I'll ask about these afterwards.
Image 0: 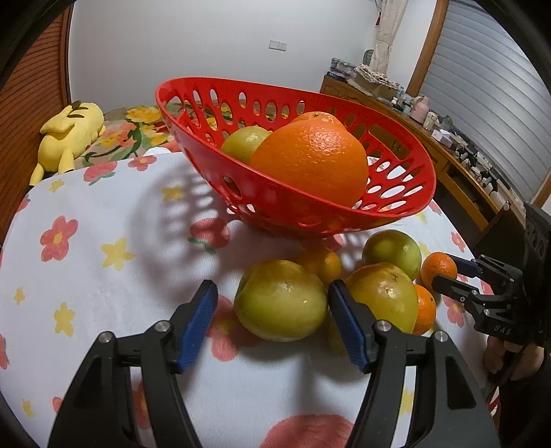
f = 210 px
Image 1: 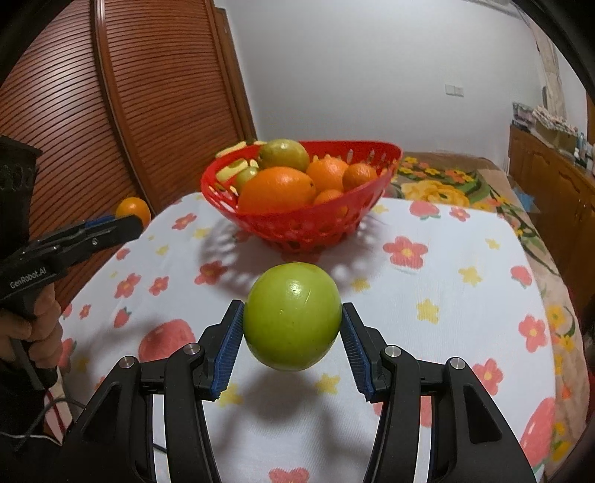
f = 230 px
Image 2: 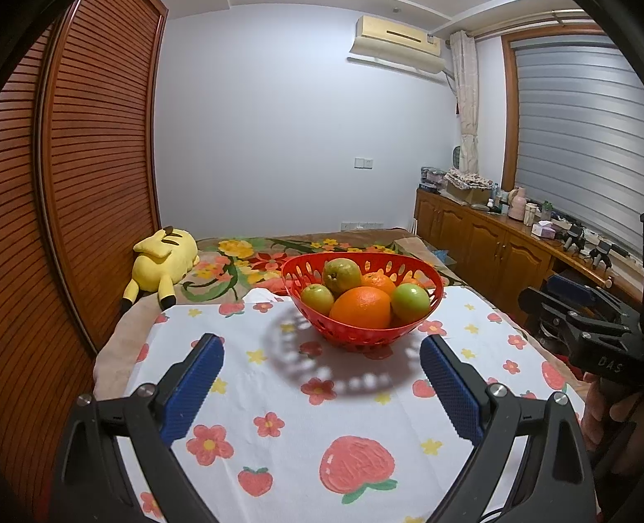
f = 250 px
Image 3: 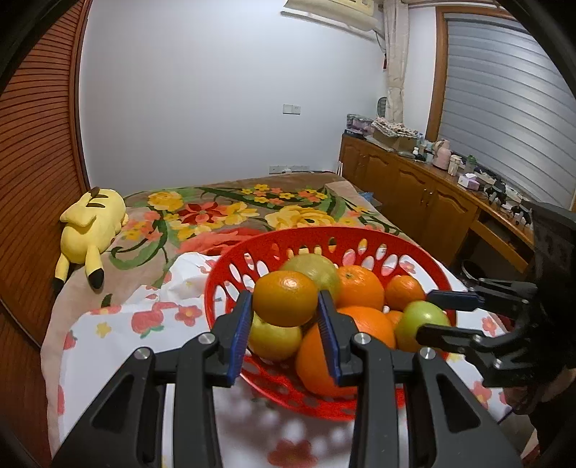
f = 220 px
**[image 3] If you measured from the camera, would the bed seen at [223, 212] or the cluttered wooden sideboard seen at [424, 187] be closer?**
The bed is the nearer one.

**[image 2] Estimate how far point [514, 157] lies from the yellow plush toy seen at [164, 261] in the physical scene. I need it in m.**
They're about 2.461 m apart.

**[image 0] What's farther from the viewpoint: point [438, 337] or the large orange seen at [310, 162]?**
Looks like the large orange seen at [310, 162].

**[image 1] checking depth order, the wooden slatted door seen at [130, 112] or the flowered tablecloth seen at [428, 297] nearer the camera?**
Should be the flowered tablecloth.

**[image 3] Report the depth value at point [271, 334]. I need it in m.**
Maybe 0.164 m.

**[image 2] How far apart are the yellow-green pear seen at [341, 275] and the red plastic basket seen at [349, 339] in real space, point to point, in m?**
About 0.095 m apart.

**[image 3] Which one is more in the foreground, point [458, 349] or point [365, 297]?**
I'd say point [458, 349].

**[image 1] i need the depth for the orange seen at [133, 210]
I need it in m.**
0.140 m or so.

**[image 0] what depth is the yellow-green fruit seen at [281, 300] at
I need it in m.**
Estimated at 0.102 m.

